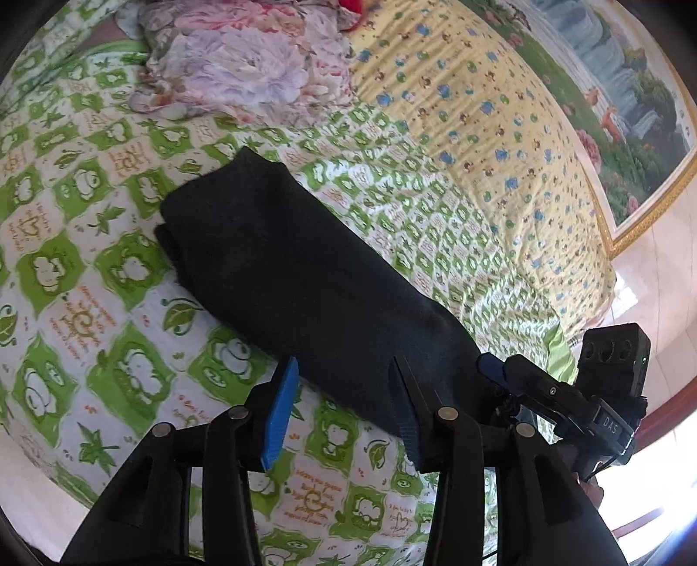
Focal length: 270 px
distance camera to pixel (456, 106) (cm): 46.6
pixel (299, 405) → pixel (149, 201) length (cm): 16.7
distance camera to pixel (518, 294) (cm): 63.9
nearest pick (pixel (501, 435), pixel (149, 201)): pixel (501, 435)
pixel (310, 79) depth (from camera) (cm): 34.3
